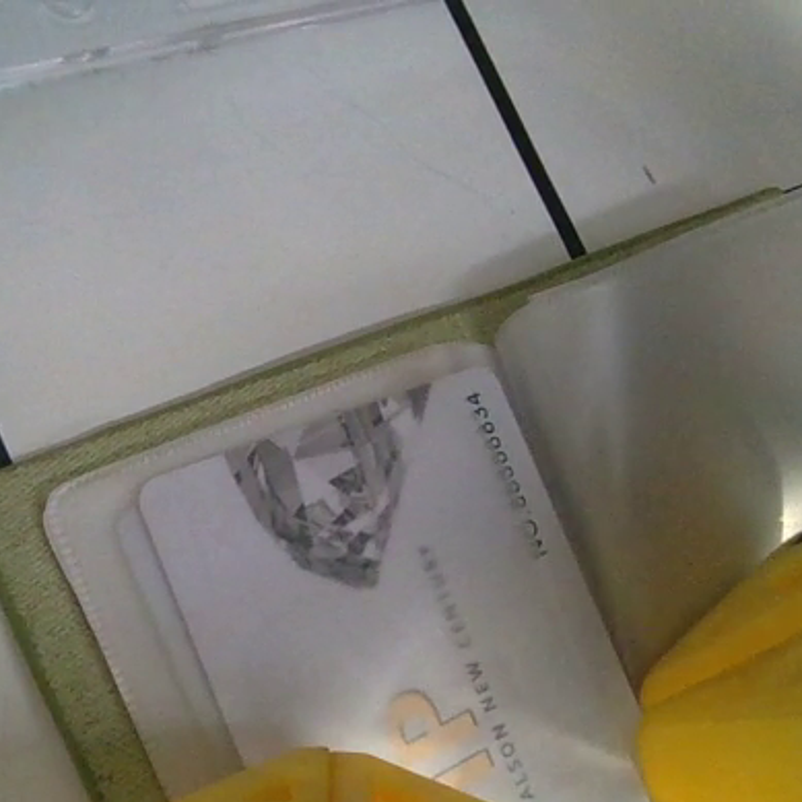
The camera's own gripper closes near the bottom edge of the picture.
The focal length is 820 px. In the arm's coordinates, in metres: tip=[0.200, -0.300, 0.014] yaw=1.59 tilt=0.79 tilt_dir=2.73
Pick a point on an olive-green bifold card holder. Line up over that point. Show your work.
Olive-green bifold card holder: at (56, 619)
Spot straight below the gripper: (295, 789)
Offset right in the image ~ -0.030 m
Offset up in the image ~ 0.020 m
Image right, in the arm's axes = (cos(yaw), sin(yaw)) = (cos(1.59), sin(1.59)) = (-0.019, 1.000)
Image up, in the arm's axes = (-sin(yaw), cos(yaw)) = (-1.000, -0.019)
Move = offset right * image right + offset up * image up = -0.030 * (-0.019, 1.000) + 0.020 * (-1.000, -0.019) = (-0.019, -0.030) m
Goal = tip + move = (0.200, -0.300) + (-0.019, -0.030) = (0.181, -0.330) m
Distance to move = sqrt((-0.019)**2 + (-0.030)**2) = 0.036 m
Lined up already (within 0.02 m)? 0.036 >= 0.02, so no
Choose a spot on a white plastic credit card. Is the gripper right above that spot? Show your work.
White plastic credit card: at (355, 598)
Spot straight below the gripper: (295, 789)
Offset right in the image ~ 0.004 m
Offset up in the image ~ 0.023 m
Image right, in the arm's axes = (cos(yaw), sin(yaw)) = (cos(1.59), sin(1.59)) = (-0.019, 1.000)
Image up, in the arm's axes = (-sin(yaw), cos(yaw)) = (-1.000, -0.019)
Move = offset right * image right + offset up * image up = 0.004 * (-0.019, 1.000) + 0.023 * (-1.000, -0.019) = (-0.023, 0.004) m
Goal = tip + move = (0.200, -0.300) + (-0.023, 0.004) = (0.177, -0.296) m
Distance to move = sqrt((-0.023)**2 + 0.004**2) = 0.023 m
Lined up (within 0.02 m)? 0.023 >= 0.02, so no
